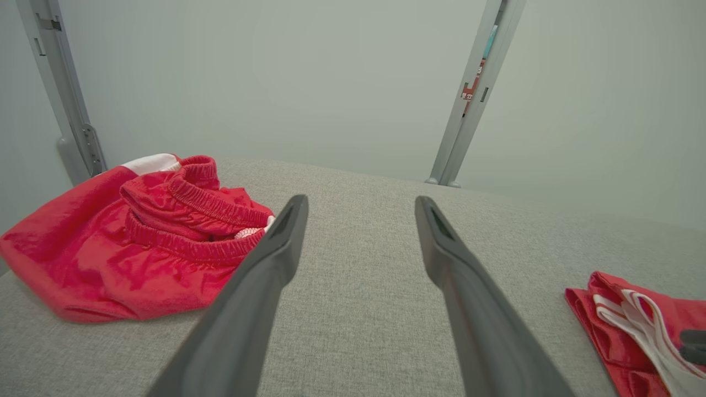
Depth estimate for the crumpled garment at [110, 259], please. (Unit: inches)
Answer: 7.8 in
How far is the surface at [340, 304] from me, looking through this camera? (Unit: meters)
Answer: 0.219 m
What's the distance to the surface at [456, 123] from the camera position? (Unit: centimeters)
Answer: 68.1 cm
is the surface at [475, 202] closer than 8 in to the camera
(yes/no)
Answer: no
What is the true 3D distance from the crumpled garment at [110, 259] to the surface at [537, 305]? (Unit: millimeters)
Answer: 362 mm
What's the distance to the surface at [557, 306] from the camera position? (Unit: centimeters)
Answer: 24.7 cm
